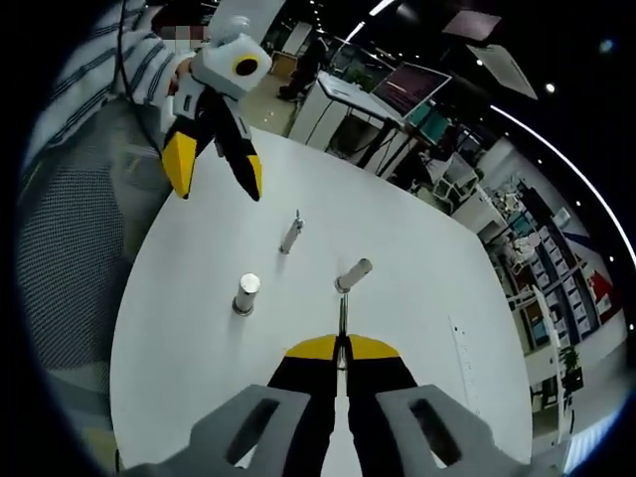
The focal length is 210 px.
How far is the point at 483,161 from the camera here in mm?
4305

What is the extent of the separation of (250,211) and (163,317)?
0.21 m

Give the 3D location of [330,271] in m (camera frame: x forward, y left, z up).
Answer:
(0.319, 0.002, -0.043)

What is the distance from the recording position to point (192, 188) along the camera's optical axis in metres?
0.28

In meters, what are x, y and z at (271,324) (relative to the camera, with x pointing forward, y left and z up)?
(0.228, 0.070, -0.095)

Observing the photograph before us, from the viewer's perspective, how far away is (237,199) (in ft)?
1.03

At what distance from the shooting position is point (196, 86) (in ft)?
0.41

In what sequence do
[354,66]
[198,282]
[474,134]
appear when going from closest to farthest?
1. [198,282]
2. [354,66]
3. [474,134]

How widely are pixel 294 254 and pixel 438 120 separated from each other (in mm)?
1790

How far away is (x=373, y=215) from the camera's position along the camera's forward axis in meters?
0.48

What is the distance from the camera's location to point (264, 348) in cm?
20.7

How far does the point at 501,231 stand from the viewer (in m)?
2.80

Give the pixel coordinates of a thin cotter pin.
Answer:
(340,316)

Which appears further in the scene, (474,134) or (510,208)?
(474,134)

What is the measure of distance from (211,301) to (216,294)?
0.01 metres

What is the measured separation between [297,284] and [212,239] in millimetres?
133

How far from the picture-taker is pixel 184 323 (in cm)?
17.4

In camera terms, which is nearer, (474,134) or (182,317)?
(182,317)
